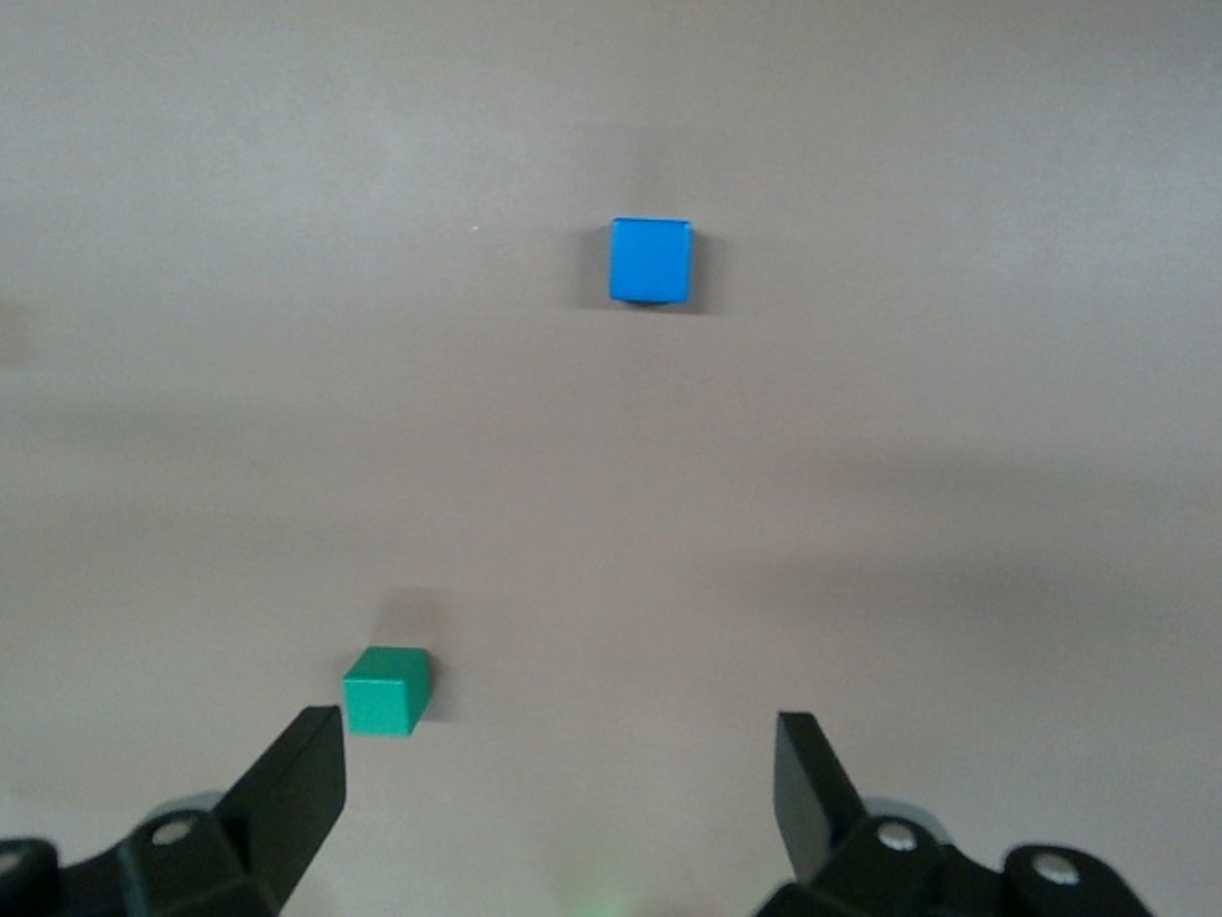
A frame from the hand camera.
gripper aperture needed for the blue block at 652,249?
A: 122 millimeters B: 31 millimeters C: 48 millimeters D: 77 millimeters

C: 48 millimeters

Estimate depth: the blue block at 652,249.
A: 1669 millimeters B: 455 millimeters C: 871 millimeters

B: 455 millimeters

